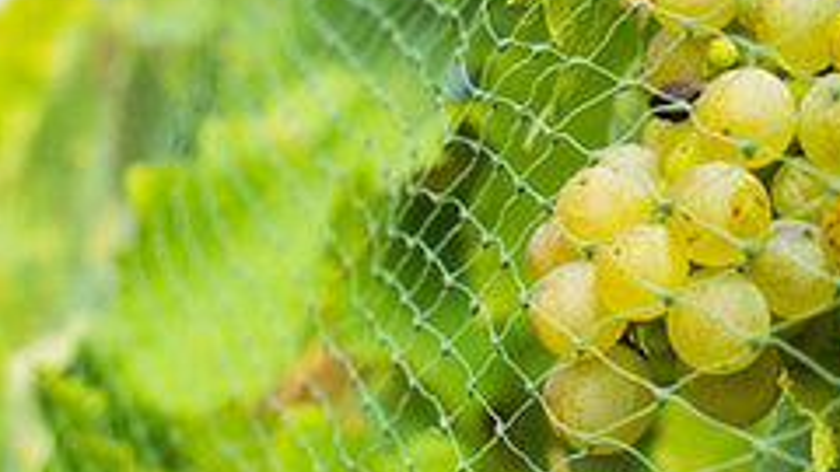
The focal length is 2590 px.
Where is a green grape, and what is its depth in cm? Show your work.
Position in the image: (600, 400)
Opposite edges: (544, 410), (652, 389)
Size in pixels = sqrt((652 - 544)^2 + (410 - 389)^2) = 110 px
True size ≈ 1.4 cm
Distance from the camera = focal length * true size / size in pixels = 2590 * 1.4 / 110 = 33.0 cm
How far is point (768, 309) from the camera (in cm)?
32.3
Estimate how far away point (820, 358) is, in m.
0.332
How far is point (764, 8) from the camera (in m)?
0.331
